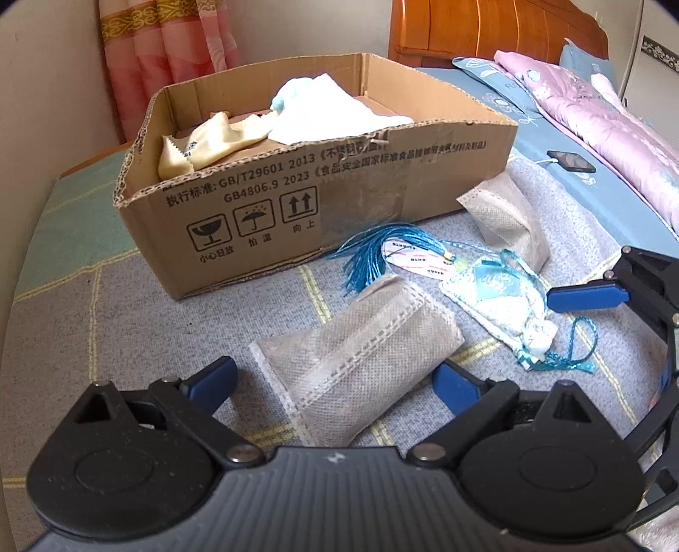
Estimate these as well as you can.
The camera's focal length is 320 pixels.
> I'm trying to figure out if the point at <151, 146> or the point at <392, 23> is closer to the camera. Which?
point at <151, 146>
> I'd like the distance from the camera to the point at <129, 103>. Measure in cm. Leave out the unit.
52.1
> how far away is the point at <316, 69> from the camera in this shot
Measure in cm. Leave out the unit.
31.2
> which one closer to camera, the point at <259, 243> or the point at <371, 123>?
point at <259, 243>
